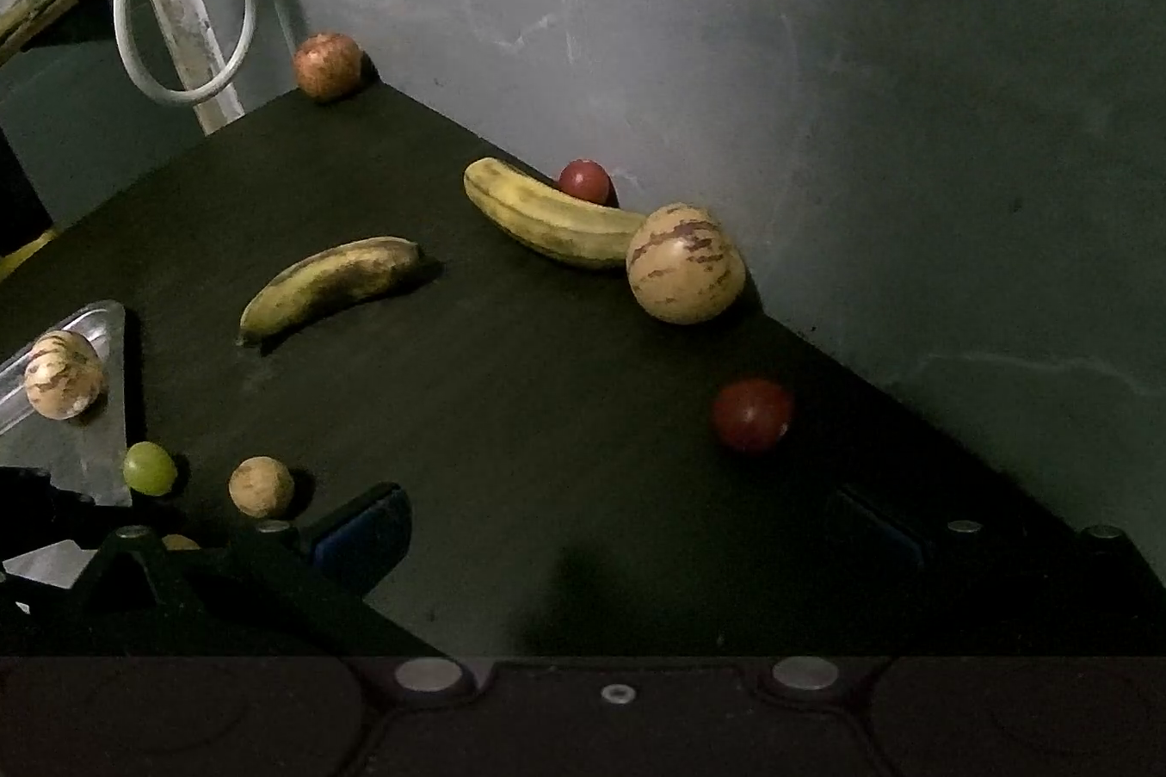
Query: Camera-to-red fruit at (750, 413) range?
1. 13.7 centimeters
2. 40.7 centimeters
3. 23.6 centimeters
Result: 3
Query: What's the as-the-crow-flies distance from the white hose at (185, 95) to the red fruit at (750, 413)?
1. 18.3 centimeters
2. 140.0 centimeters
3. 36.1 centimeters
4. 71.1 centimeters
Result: 4
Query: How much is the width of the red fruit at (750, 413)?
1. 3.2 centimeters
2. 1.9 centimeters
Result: 1
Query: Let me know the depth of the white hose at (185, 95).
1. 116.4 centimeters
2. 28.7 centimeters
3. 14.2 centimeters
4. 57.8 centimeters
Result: 4
